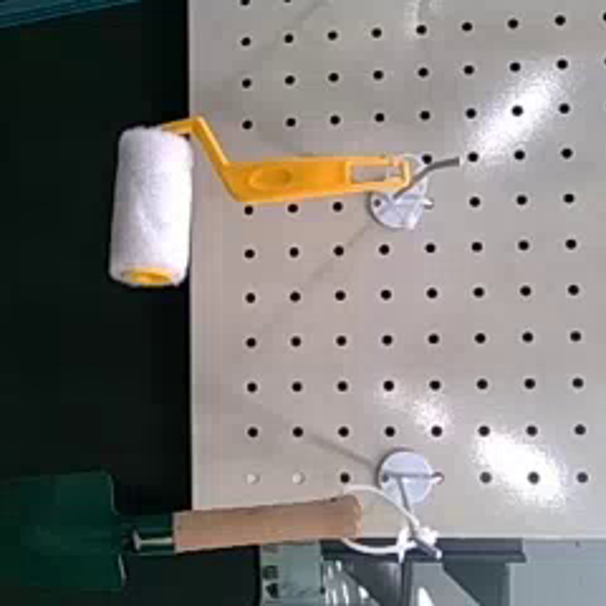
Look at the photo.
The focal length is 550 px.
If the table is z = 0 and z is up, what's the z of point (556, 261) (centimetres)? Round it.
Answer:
3
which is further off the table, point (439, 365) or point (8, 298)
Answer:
point (439, 365)
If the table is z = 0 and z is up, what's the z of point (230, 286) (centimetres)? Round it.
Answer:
3
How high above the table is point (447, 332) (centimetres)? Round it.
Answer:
3
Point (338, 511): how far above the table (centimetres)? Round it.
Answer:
12
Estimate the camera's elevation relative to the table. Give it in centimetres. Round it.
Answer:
38
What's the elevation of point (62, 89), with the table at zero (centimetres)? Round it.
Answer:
0
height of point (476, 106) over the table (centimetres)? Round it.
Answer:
3
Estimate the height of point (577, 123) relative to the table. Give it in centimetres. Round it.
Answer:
3
